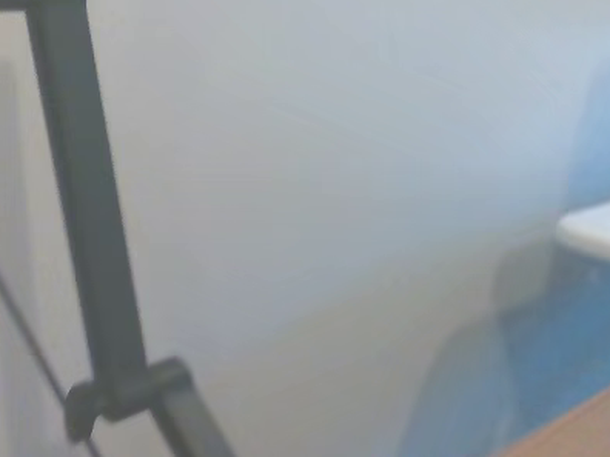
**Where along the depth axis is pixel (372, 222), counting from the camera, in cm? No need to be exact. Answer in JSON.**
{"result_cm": 91}

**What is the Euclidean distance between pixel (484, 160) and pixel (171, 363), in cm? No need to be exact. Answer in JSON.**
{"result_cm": 59}

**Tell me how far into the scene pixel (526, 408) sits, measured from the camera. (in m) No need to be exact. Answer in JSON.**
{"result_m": 1.29}

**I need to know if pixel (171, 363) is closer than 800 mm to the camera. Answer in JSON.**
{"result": true}

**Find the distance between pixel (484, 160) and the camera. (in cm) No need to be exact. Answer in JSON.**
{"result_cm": 103}

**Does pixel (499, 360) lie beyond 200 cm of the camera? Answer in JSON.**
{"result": false}

